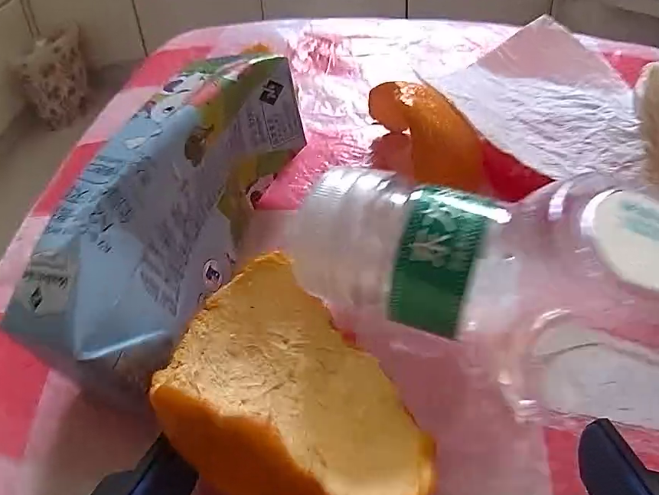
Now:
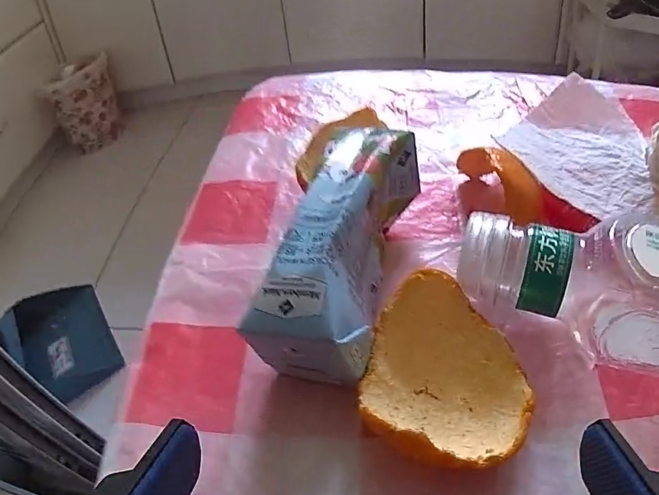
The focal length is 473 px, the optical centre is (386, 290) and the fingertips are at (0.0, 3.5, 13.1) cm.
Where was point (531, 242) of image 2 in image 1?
[411, 212]
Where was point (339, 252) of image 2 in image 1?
[123, 217]
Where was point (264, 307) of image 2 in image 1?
[20, 297]
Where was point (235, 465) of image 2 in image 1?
out of view
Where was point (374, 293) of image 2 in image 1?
[213, 282]
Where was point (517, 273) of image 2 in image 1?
[385, 263]
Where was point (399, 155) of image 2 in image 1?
[261, 86]
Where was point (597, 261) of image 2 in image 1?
[529, 249]
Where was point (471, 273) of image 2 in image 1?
[316, 258]
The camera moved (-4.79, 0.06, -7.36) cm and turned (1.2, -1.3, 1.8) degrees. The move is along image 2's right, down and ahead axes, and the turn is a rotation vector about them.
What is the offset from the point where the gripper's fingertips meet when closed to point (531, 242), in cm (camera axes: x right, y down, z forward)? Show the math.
In image 1: (411, 212)
Lens distortion: small
Without the rotation = (411, 212) rotated by (-1.2, 1.3, -1.8) degrees = (419, 221)
Shift in x = 419 - 531 = -112 px
Pixels from centre = 419 - 386 = 33 px
Depth = (focal length · move right - pixels from centre · move ahead) / shift = (473 · (-4.79) - 33 · (-7.36)) / (-112) = (-2265.67 - (-242.88)) / (-112) = -2022.79 / (-112) = 18.1 cm
Right of the camera ≈ 5.8 cm
Down from the camera ≈ -1.9 cm
From the fingertips = (right, down, depth) - fingertips = (5.8, -1.9, 18.1) - (0.0, 3.5, 13.1) = (5.8, -5.4, 5.0) cm
Between the fingers? no
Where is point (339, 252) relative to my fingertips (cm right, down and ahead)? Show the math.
In image 1: (123, 217)
Lens distortion: too large to triangulate
Depth ≈ 18.4 cm
Right of the camera = (x - centre x) · depth / focal length = (339 - 386) · 18.4 / 473 = -1.8 cm
Down from the camera = (y - centre y) · depth / focal length = (252 - 290) · 18.4 / 473 = -1.5 cm
From the fingertips = (right, down, depth) - fingertips = (-1.8, -1.5, 18.4) - (0.0, 3.5, 13.1) = (-1.8, -5.0, 5.3) cm
Between the fingers? no
